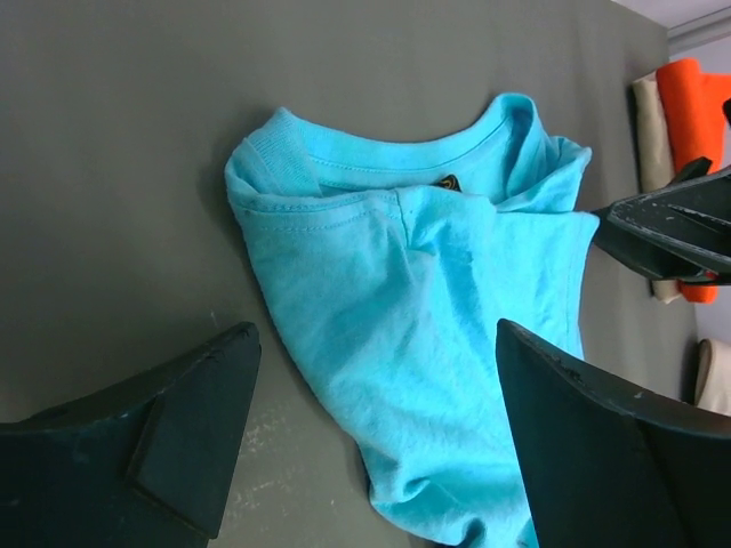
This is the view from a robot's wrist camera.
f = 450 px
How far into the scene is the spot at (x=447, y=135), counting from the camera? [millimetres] 234
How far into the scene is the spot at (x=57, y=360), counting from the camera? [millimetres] 113
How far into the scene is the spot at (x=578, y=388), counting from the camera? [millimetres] 88
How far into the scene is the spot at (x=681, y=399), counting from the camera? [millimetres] 564
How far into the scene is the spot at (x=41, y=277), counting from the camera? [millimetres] 112
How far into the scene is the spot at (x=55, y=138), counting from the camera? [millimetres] 115
